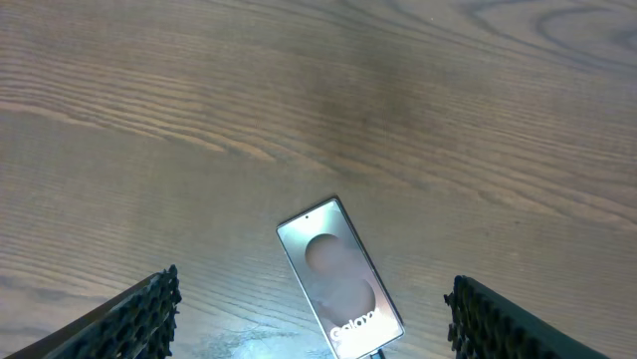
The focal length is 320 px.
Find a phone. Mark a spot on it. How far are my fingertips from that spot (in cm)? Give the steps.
Where the fingertips would meet: pixel (317, 294), depth ≈ 9.5 cm
Phone: pixel (356, 315), depth ≈ 34.9 cm
Forward = object depth − fingertip depth = 34.9 − 9.5 = 25.4 cm
Right of the fingertips ≈ 4.0 cm
Down from the fingertips ≈ 11.3 cm
Total distance = √(forward² + right² + down²) = √(25.4² + 4.0² + 11.3²) = 28.1 cm
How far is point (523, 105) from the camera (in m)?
0.399
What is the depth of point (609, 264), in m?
0.364
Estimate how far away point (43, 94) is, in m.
0.399
